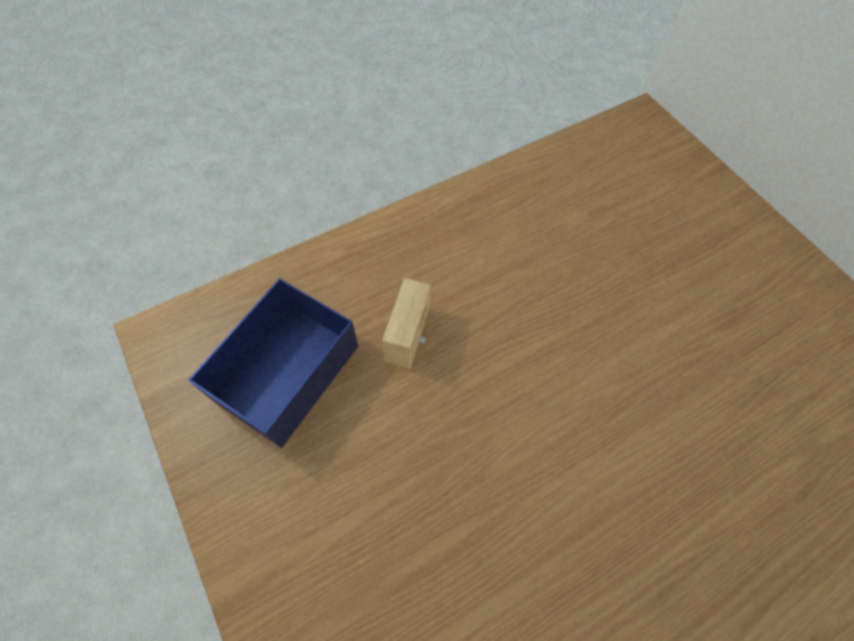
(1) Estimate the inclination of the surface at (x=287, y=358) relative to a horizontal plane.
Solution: 0 deg.
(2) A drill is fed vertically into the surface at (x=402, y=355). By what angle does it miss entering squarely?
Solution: 90 deg.
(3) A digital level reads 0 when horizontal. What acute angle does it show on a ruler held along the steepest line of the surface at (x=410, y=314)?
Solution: 0 deg.
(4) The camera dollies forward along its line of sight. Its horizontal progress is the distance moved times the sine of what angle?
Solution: 27 deg.
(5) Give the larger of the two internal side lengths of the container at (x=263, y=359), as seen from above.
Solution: 139 mm.
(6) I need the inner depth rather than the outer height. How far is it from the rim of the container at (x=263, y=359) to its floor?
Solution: 66 mm.
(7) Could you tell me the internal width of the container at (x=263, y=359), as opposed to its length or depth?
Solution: 96 mm.
